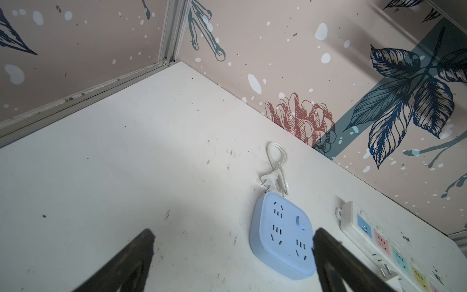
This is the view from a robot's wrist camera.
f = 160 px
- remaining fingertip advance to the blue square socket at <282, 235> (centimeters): 9.3
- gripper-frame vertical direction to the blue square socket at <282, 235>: down
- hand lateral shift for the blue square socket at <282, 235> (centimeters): 7.4 to the right
